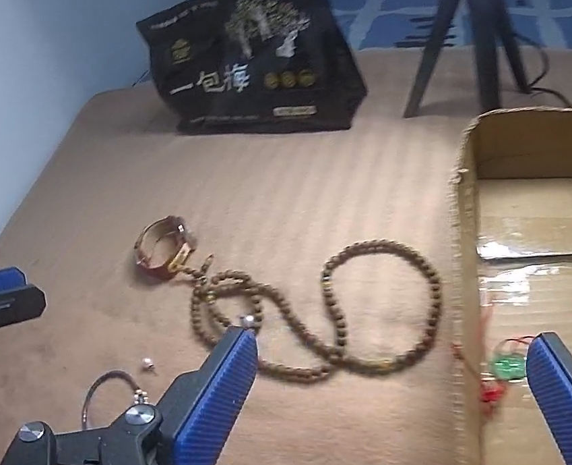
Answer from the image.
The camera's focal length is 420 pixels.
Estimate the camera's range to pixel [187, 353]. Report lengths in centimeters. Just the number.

30

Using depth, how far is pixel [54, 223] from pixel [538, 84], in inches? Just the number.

24

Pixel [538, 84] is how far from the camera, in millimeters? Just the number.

353

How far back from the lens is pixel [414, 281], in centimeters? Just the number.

27

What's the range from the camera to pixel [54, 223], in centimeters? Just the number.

49

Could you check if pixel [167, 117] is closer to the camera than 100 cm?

yes

